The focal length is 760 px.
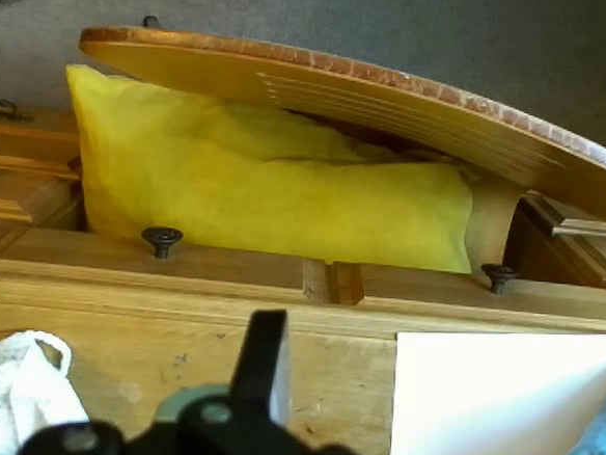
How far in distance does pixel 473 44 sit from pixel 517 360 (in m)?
0.769

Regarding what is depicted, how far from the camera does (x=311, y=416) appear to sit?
1.742ft

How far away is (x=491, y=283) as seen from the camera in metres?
0.586

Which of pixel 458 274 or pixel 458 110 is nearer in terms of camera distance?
pixel 458 110

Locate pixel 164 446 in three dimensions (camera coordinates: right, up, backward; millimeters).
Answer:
(-21, -33, -116)

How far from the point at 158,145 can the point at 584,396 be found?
0.440 metres

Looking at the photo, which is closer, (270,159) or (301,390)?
(301,390)

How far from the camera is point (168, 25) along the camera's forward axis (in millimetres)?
1173

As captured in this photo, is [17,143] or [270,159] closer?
[270,159]

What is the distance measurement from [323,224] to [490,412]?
0.250 m

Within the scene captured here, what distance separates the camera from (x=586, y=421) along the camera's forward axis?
0.528 m

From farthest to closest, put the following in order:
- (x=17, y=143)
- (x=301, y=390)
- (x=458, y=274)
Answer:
(x=17, y=143), (x=458, y=274), (x=301, y=390)

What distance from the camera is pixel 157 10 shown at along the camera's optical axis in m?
1.168

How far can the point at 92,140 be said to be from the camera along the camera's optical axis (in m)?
0.728

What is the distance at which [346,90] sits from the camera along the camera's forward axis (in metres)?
0.500

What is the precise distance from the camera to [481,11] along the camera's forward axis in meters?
1.160

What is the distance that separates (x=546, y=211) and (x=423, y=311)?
31.1 centimetres

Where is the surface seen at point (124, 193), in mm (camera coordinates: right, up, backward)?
(-164, 31, -716)

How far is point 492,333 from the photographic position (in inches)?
20.00

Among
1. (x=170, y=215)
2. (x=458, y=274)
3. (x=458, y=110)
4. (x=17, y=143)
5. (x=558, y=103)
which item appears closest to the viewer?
(x=458, y=110)

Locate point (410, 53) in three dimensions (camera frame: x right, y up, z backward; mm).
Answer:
(168, 270, -1180)

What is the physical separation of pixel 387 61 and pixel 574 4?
0.982 ft

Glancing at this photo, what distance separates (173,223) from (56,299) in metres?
0.209
